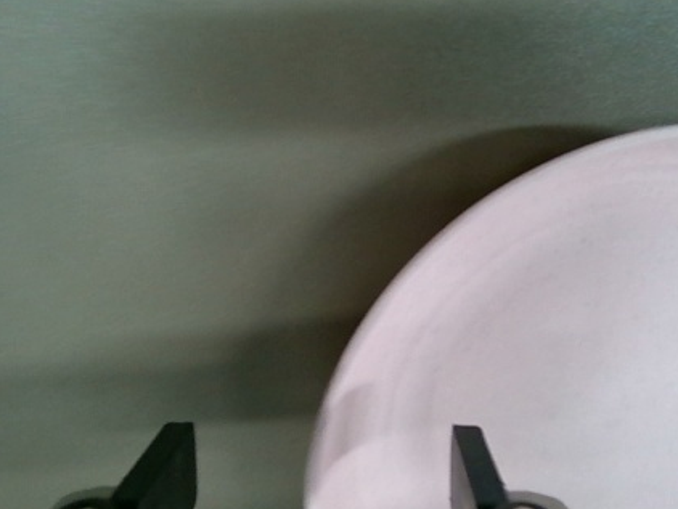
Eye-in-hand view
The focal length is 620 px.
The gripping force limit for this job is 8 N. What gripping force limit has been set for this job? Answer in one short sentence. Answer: The gripping force limit is 8 N.
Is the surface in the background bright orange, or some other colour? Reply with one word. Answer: Green
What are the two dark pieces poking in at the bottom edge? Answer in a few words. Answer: The gripper's fingers
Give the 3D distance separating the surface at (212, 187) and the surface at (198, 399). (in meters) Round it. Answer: 0.06
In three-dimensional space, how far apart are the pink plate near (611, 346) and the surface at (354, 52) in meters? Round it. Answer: 0.12
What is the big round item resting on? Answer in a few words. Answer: A plain flat surface
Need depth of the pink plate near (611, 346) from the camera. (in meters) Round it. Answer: 0.19
